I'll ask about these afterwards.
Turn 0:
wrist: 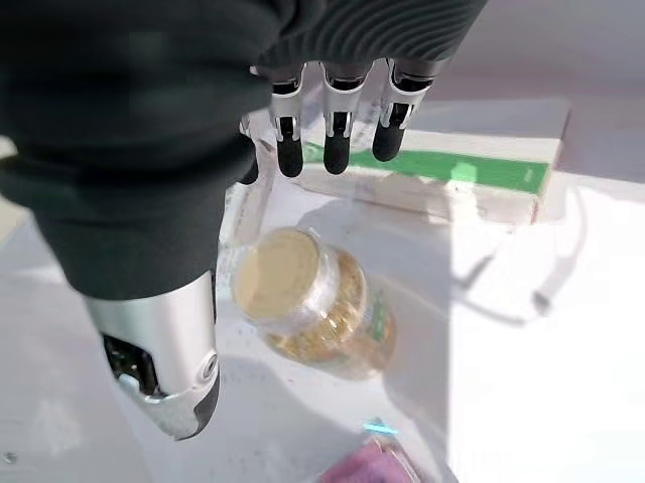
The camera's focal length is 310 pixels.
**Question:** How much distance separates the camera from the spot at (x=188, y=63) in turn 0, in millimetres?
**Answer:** approx. 48 mm

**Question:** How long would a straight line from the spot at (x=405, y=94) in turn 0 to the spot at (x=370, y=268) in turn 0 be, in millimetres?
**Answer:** approx. 117 mm

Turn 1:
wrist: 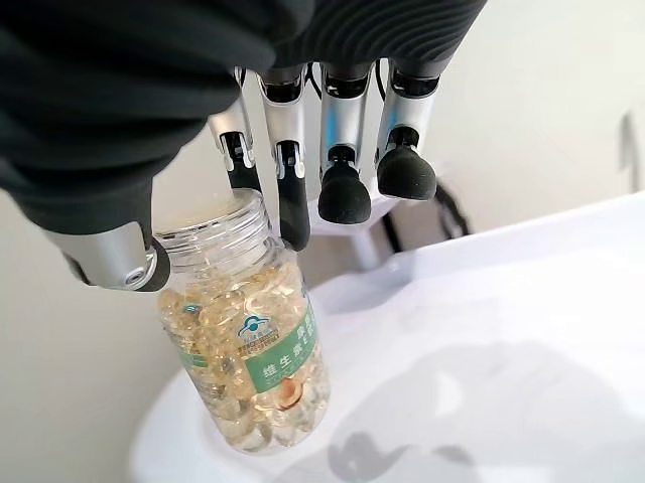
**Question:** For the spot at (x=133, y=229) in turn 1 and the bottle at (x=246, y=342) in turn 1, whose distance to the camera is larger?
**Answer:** the bottle at (x=246, y=342) in turn 1

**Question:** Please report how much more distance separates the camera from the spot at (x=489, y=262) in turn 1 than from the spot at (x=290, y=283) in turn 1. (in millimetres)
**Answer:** approx. 230 mm

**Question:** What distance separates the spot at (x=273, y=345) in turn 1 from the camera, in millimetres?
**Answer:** approx. 114 mm

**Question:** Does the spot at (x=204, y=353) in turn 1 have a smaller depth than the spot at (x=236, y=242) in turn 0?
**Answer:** yes

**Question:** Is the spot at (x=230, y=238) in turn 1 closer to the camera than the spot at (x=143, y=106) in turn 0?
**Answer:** no

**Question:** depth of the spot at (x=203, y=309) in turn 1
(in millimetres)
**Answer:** approx. 105 mm

